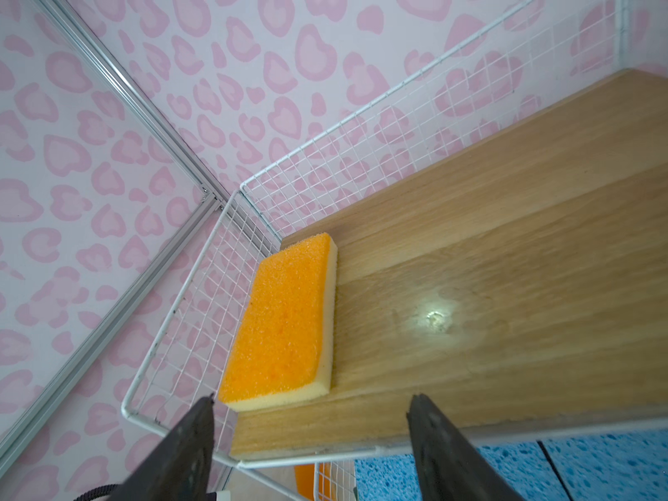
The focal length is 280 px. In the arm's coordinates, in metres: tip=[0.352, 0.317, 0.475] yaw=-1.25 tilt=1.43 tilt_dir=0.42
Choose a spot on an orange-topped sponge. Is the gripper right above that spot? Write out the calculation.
Orange-topped sponge: at (280, 359)
Where the gripper would land: (373, 463)
Gap right in the image: about -0.039 m
Gap up in the image: about 0.051 m
Image right, in the arm's axes = (cos(yaw), sin(yaw)) = (cos(-1.25), sin(-1.25)) = (0.315, -0.949)
Image up, in the arm's axes = (-sin(yaw), cos(yaw)) = (0.949, 0.315)
Move = gap right * image right + gap up * image up = -0.039 * (0.315, -0.949) + 0.051 * (0.949, 0.315) = (0.036, 0.053) m
New position = tip + move = (0.352, 0.317) + (0.036, 0.053) = (0.388, 0.370) m
Distance to move = sqrt(0.036^2 + 0.053^2) = 0.064 m
Lined up (within 0.02 m)? 0.064 >= 0.02, so no
